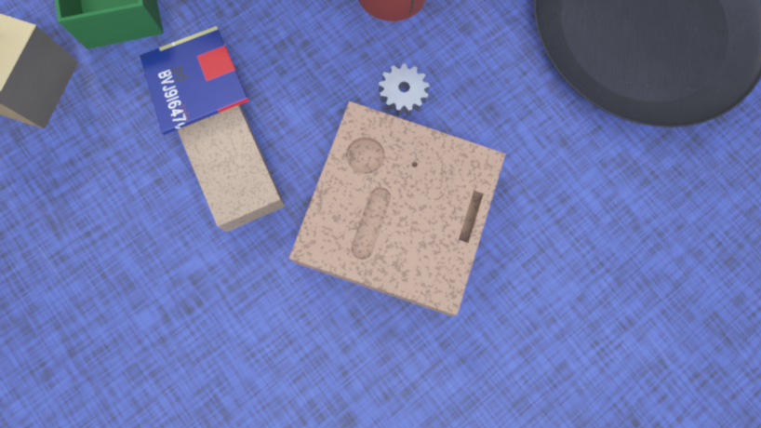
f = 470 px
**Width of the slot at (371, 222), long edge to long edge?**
1.5cm

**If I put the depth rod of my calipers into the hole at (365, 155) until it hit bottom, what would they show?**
0.6cm

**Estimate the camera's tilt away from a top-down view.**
12 degrees

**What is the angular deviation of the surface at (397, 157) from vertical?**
90 degrees

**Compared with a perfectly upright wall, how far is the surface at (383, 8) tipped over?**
5 degrees

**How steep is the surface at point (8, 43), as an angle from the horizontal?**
0 degrees

